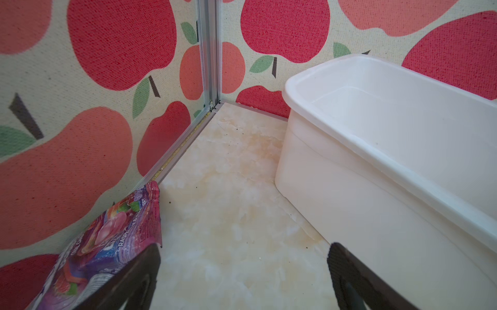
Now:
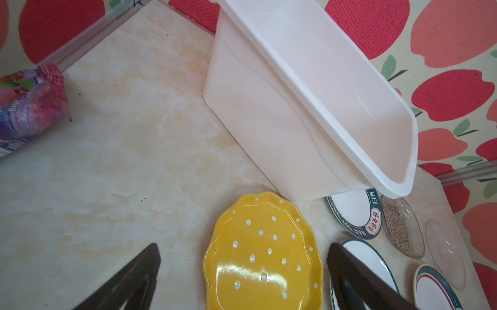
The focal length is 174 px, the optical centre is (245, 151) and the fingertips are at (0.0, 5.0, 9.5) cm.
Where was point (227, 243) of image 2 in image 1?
out of view
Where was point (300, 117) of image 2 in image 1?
[438, 227]
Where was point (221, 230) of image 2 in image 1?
out of view
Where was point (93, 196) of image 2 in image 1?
out of view
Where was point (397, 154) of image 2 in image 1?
out of view
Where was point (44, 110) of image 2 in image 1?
[143, 240]
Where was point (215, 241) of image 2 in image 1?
out of view
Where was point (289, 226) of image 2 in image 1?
out of view
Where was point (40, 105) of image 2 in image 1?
[140, 235]
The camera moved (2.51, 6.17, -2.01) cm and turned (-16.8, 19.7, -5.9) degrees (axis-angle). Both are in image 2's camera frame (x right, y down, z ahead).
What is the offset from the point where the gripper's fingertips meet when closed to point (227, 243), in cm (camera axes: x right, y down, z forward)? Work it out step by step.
Match in image 1: out of view, so can't triangulate
Estimated depth ≈ 25.4 cm
Right of the camera ≈ -2.6 cm
Down from the camera ≈ 12.5 cm
Offset = (right, down, depth) − fingertips = (-2.6, 12.5, 25.4) − (0.0, 5.0, 9.5) = (-2.6, 7.5, 15.9) cm
Is that point where the fingertips would close? no
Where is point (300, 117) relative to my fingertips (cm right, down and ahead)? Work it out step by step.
Match in image 1: (438, 227)
Lens distortion: small, but non-square pixels can throw off triangulation
Estimated depth ≈ 21.8 cm
Right of the camera ≈ 7.0 cm
Down from the camera ≈ -4.0 cm
Offset = (right, down, depth) − fingertips = (7.0, -4.0, 21.8) − (0.0, 5.0, 9.5) = (7.0, -9.0, 12.3) cm
Is that point where the fingertips would close? no
